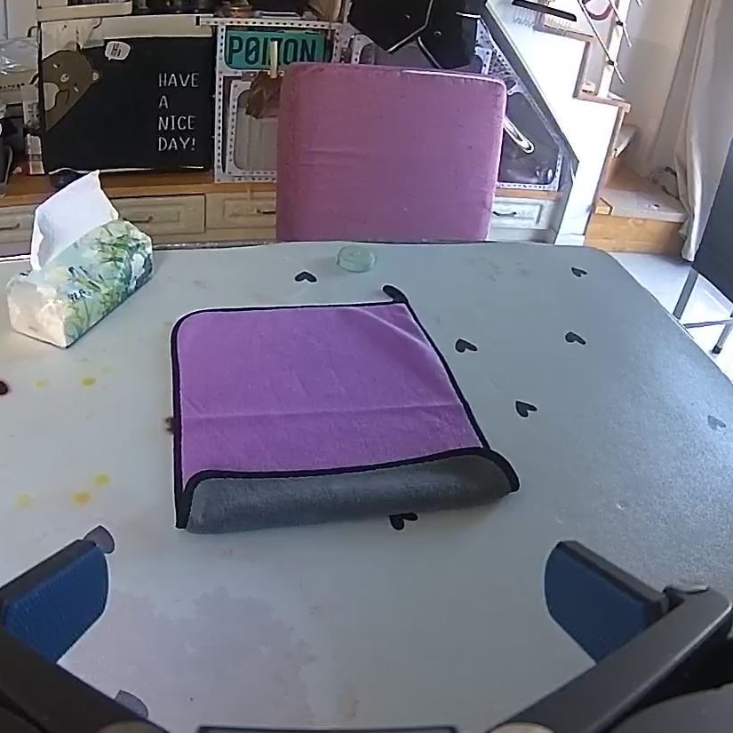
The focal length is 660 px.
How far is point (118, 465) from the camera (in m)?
0.570
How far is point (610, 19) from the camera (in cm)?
205.5
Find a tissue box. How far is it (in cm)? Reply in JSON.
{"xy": [53, 303], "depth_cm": 65.1}
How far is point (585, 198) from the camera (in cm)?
257.3
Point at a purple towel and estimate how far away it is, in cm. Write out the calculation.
Position in the image: (306, 411)
Opposite edges: (174, 422), (467, 406)
Span in the image = √((467 - 174)² + (422 - 406)²) = 293 px
True span ≈ 29.3 cm
Distance from the camera = focal length · true span / span in the image = 660 · 29.3 / 293 = 66.0 cm
